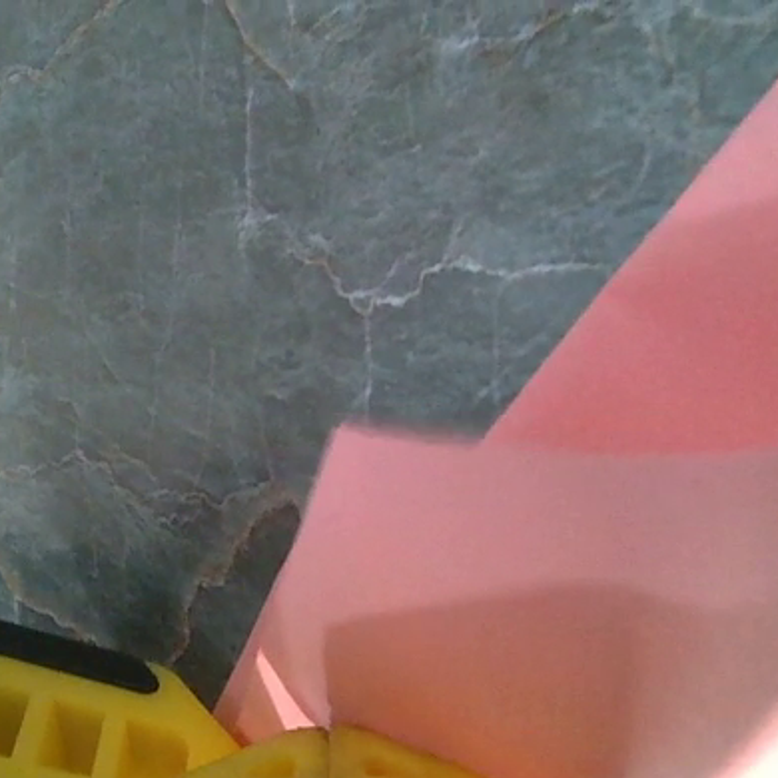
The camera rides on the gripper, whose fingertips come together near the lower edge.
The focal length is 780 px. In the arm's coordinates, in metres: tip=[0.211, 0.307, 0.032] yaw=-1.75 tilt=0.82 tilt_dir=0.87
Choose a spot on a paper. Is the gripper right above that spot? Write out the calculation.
Paper: at (699, 649)
Where the gripper would land: (415, 726)
Error right in the picture ≈ 0.038 m
Error up in the picture ≈ 0.021 m
Picture right, in the arm's axes = (cos(yaw), sin(yaw)) = (cos(-1.75), sin(-1.75)) = (-0.178, -0.984)
Picture up, in the arm's axes = (-sin(yaw), cos(yaw)) = (0.984, -0.178)
Move = error right × picture right + error up × picture up = 0.038 × (-0.178, -0.984) + 0.021 × (0.984, -0.178) = (0.014, -0.041) m
New position = tip + move = (0.211, 0.307) + (0.014, -0.041) = (0.225, 0.266) m
Length of the move = √(0.014² + (-0.041)²) = 0.043 m
Lined up (within 0.02 m)? 0.043 ≥ 0.02, so no
